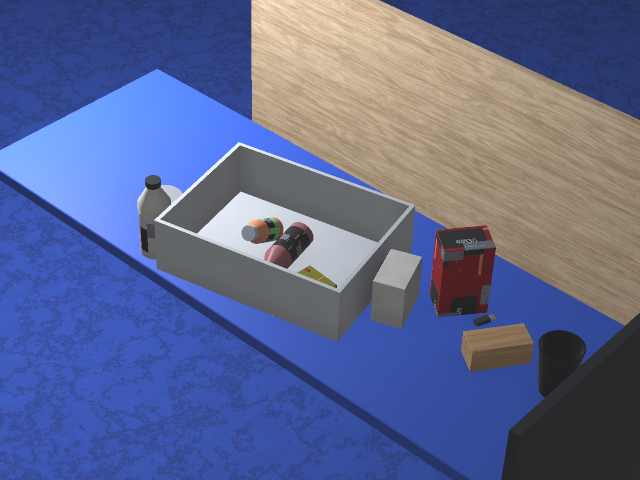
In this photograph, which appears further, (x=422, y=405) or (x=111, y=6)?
(x=111, y=6)

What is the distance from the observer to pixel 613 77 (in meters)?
4.545

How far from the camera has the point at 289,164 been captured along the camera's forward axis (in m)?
2.825

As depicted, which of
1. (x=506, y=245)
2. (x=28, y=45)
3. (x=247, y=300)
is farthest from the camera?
(x=28, y=45)

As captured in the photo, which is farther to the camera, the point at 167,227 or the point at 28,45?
the point at 28,45

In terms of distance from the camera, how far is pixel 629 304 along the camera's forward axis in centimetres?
307.8

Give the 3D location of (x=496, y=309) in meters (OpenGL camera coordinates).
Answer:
(0.333, -0.131, -2.679)

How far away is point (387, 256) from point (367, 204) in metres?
0.174

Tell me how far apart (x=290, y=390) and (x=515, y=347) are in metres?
0.991

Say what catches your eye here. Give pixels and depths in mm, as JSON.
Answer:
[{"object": "box", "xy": [462, 271], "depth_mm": 2594}]

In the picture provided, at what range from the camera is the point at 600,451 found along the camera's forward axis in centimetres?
253.9

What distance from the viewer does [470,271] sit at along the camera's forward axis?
8.520ft

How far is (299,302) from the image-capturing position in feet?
8.496

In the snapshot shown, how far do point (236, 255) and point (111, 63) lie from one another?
207.8 centimetres

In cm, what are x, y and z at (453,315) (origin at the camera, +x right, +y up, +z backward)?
(25.0, -14.2, -266.0)

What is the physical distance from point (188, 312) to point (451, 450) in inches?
53.32

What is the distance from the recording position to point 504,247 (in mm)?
3264

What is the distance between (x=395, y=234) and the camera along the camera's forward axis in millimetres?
2682
